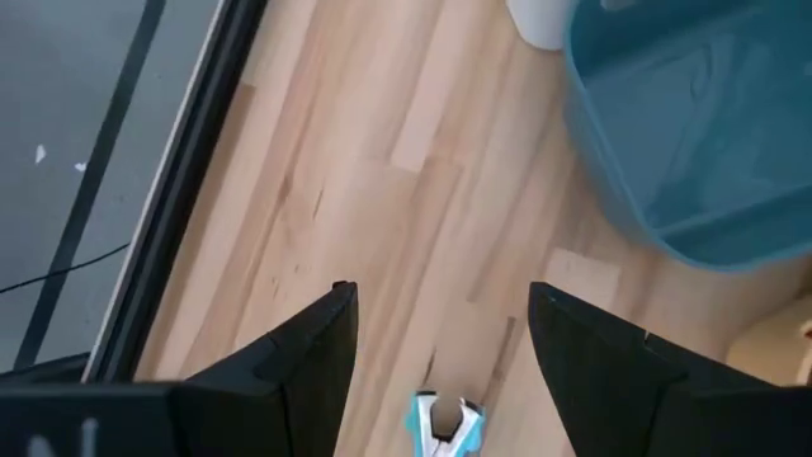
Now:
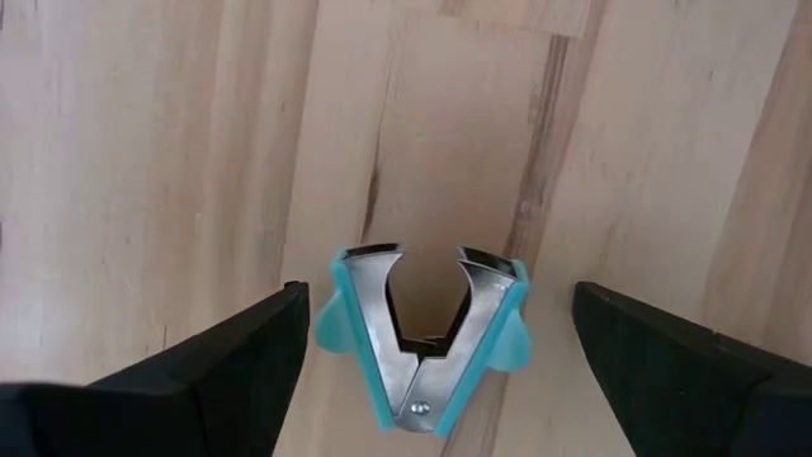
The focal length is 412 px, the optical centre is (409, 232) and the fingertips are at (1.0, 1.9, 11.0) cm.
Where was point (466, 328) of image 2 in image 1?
[459, 431]
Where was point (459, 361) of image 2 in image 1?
[455, 446]
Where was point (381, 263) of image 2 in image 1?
[430, 400]
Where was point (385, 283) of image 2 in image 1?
[430, 408]
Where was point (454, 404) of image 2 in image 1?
out of view
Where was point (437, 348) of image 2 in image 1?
[447, 438]
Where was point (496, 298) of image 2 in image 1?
[472, 422]
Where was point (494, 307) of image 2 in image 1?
[471, 425]
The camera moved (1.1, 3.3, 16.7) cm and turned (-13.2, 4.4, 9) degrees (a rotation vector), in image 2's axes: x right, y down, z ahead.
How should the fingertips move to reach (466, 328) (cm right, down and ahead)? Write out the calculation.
In image 1: (459, 431)
Lens distortion: small, but the point shifts too little to triangulate reliably
Estimated depth ~ 9.5 cm
Right of the camera = (x - centre x) * depth / focal length = (466 - 409) * 9.5 / 412 = 1.3 cm
Down from the camera = (y - centre y) * depth / focal length = (328 - 232) * 9.5 / 412 = 2.2 cm
Offset = (right, down, depth) - fingertips = (1.3, 2.2, 9.5) - (1.0, 1.9, 11.0) = (0.3, 0.3, -1.5) cm
Between the fingers? yes
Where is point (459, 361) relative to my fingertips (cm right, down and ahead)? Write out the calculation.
In image 1: (455, 446)
Lens distortion: small, but the point shifts too little to triangulate reliably
Estimated depth ~ 9.9 cm
Right of the camera = (x - centre x) * depth / focal length = (459 - 409) * 9.9 / 412 = 1.2 cm
Down from the camera = (y - centre y) * depth / focal length = (361 - 232) * 9.9 / 412 = 3.1 cm
Offset = (right, down, depth) - fingertips = (1.2, 3.1, 9.9) - (1.0, 1.9, 11.0) = (0.2, 1.2, -1.1) cm
Between the fingers? yes
